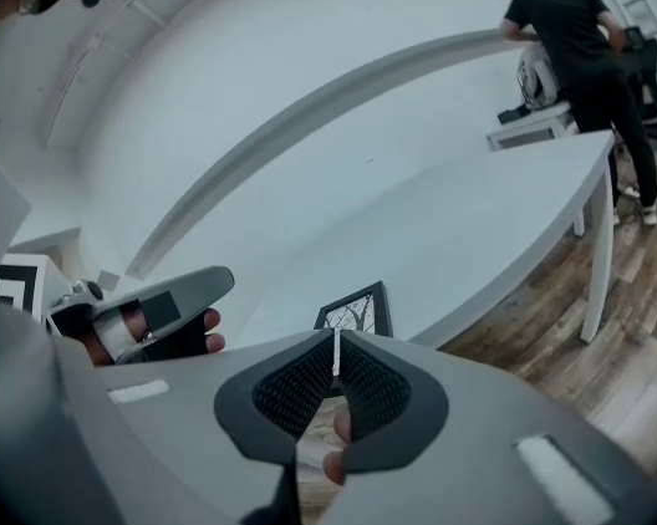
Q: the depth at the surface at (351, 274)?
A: The depth is 0.393 m.
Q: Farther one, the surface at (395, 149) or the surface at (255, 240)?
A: It would be the surface at (255, 240).
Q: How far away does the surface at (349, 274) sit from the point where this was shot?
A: The depth is 0.401 m.
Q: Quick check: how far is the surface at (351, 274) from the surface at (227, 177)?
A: 1.123 m
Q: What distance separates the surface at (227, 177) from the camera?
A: The depth is 1.062 m.
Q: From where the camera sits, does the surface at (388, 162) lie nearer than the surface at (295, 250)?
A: Yep.
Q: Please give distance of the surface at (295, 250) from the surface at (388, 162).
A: Roughly 0.790 m.
